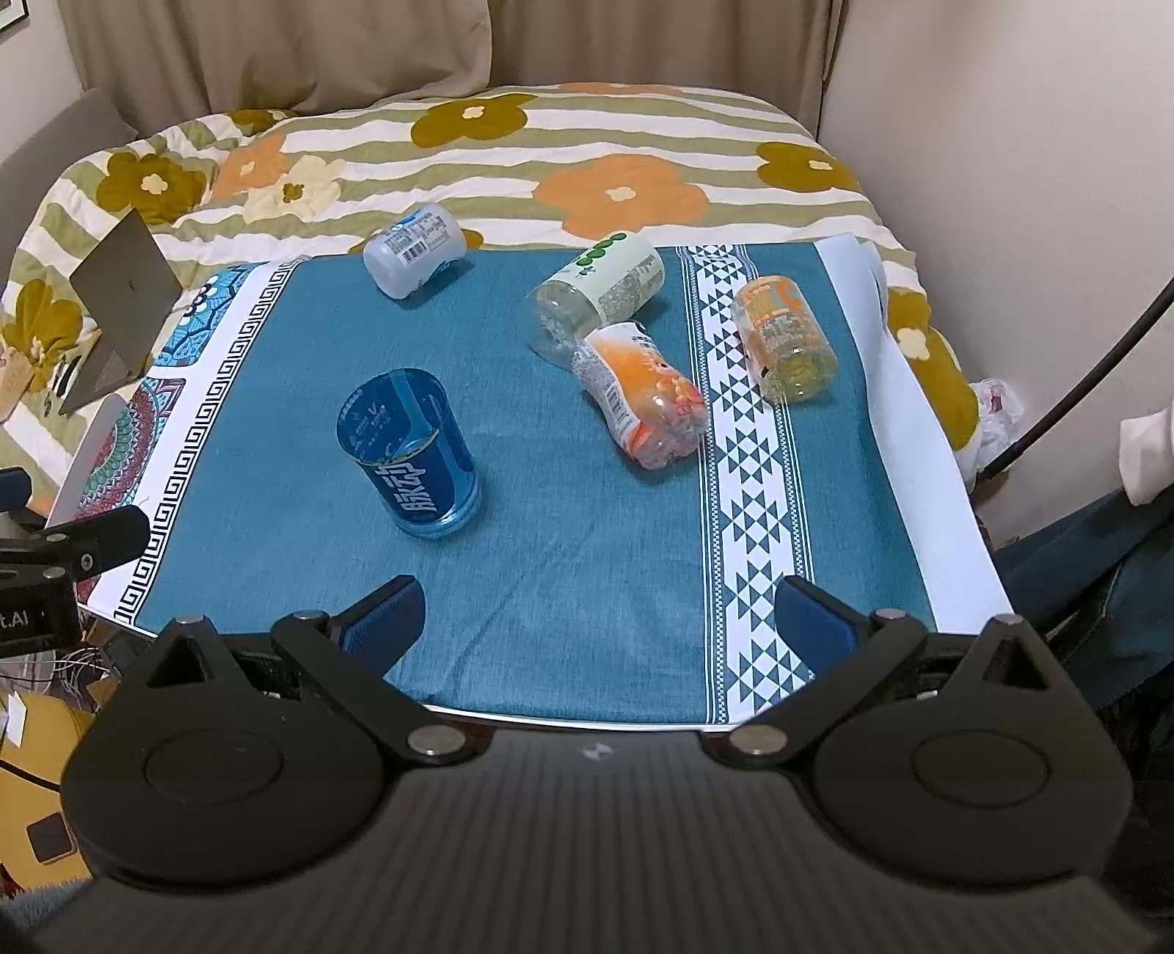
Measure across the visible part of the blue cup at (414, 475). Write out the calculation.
Actual size ~ 10.1 cm
Opposite edges: (376, 377), (439, 536)
Apparent size = sqrt((439 - 376)**2 + (536 - 377)**2) = 171 px
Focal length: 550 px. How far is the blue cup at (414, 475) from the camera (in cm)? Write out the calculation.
Distance = focal length * actual size / apparent size = 550 * 10.1 / 171 = 32.5 cm
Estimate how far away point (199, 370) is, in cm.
41.2
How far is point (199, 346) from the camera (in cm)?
42.9
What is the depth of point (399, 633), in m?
0.114
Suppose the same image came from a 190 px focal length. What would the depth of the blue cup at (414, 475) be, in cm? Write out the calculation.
Distance = focal length * actual size / apparent size = 190 * 10.1 / 171 = 11.2 cm
